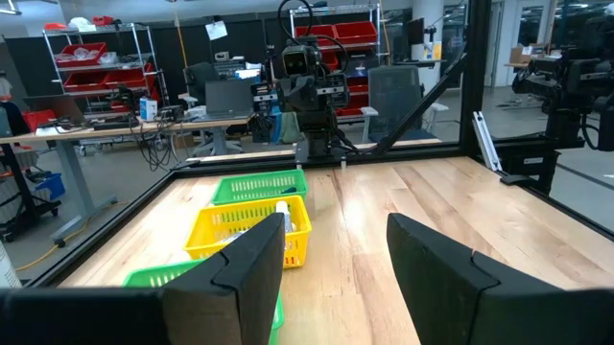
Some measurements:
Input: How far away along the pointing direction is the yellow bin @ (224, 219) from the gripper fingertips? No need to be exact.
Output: 314 mm
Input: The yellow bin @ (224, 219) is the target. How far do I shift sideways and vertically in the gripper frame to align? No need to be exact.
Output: left: 137 mm, then down: 165 mm
